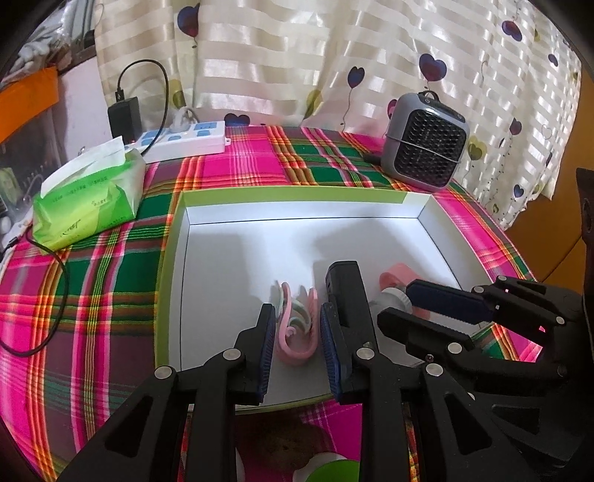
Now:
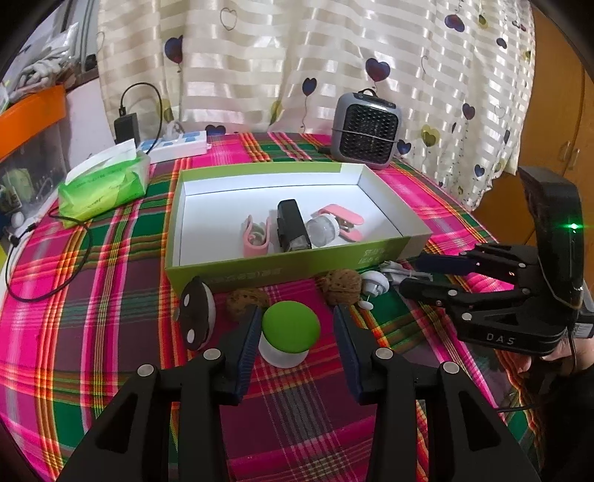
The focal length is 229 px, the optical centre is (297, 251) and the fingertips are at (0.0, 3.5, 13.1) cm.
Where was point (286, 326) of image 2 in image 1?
out of view
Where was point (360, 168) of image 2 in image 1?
[426, 199]
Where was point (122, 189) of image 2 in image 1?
[104, 209]
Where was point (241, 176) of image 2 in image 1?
[270, 202]
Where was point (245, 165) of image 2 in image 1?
[276, 187]
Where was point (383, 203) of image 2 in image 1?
[448, 248]
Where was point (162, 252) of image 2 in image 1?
[153, 327]
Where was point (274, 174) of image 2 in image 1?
[317, 202]
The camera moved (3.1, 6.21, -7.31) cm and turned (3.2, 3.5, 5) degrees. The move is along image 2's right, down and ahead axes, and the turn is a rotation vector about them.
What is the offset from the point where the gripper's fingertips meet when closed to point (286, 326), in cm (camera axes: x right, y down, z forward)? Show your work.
Match in image 1: out of view, so can't triangulate
Estimated depth ≈ 12.3 cm
Right of the camera ≈ -0.6 cm
Down from the camera ≈ 4.2 cm
Offset = (right, down, depth) - fingertips = (-0.6, 4.2, 12.3) - (0.0, 3.5, 13.1) = (-0.6, 0.7, -0.8) cm
Between the fingers? yes
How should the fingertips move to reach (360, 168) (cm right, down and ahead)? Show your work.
Match in image 1: (426, 199)
Lens distortion: too large to triangulate
Estimated depth ≈ 29.9 cm
Right of the camera ≈ 9.0 cm
Down from the camera ≈ -11.7 cm
Offset = (right, down, depth) - fingertips = (9.0, -11.7, 29.9) - (0.0, 3.5, 13.1) = (9.0, -15.2, 16.8) cm
Between the fingers? no
